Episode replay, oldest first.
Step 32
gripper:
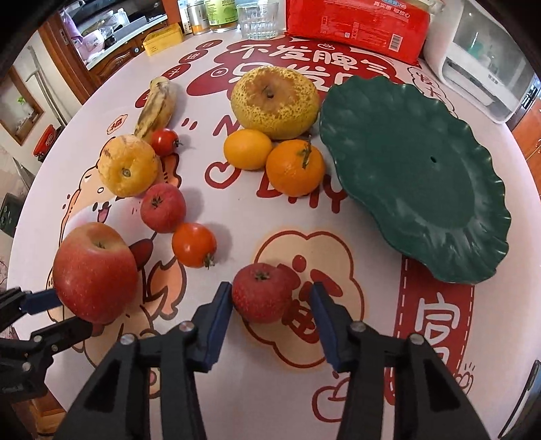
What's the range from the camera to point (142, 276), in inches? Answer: 5.2 inches
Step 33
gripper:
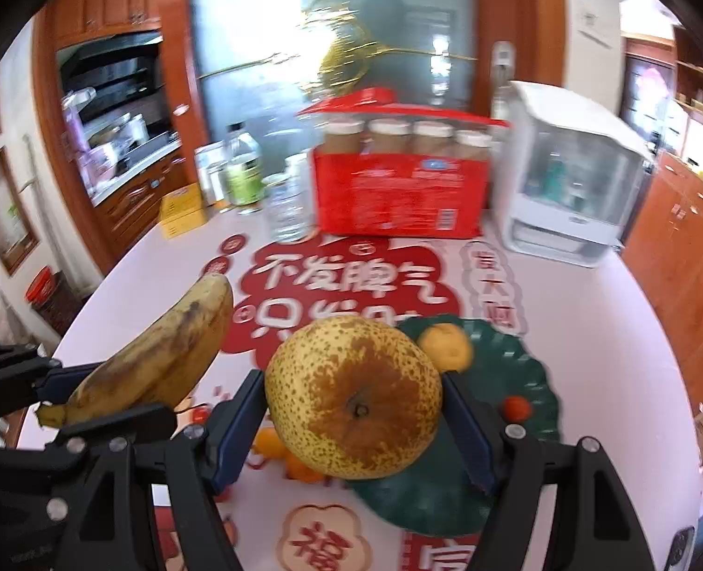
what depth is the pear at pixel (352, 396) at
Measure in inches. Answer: 3.2 inches
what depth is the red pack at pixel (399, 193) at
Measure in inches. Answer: 16.3 inches
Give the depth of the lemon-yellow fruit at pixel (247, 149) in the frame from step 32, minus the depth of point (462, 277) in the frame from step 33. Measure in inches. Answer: -10.6 inches
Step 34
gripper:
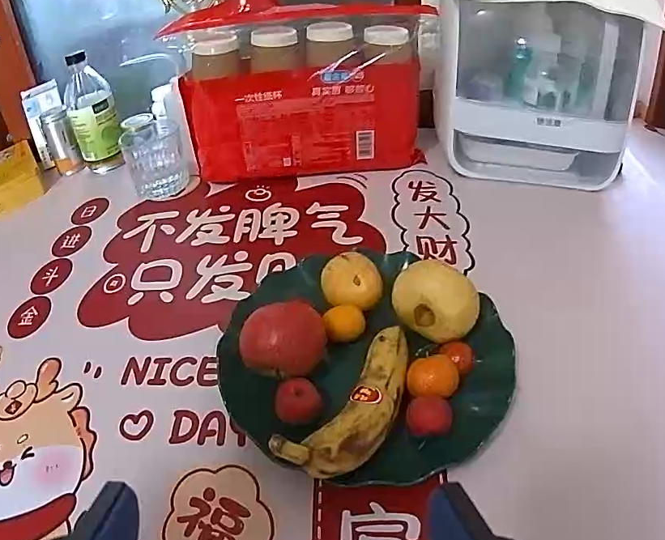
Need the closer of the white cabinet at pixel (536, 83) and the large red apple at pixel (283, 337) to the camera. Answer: The large red apple
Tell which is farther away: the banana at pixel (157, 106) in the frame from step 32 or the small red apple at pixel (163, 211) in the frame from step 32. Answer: The banana
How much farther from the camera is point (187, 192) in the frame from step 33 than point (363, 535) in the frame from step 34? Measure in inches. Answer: 11.5 inches
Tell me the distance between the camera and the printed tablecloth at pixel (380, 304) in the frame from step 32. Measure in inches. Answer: 4.7 inches
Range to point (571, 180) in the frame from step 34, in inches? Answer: 24.1 inches
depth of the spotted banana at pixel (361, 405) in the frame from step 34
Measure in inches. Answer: 12.9 inches
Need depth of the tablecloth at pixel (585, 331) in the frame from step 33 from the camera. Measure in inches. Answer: 12.4 inches
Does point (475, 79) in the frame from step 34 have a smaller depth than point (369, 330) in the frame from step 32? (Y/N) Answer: N
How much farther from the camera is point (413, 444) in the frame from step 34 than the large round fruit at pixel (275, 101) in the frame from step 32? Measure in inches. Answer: 8.1 inches
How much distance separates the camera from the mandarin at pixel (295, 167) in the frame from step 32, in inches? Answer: 4.7 inches
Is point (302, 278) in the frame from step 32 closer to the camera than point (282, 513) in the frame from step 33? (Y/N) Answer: Y
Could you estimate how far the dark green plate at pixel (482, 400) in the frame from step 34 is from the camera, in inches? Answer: 13.7 inches
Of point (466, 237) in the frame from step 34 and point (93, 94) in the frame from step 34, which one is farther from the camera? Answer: Point (93, 94) in the frame from step 34
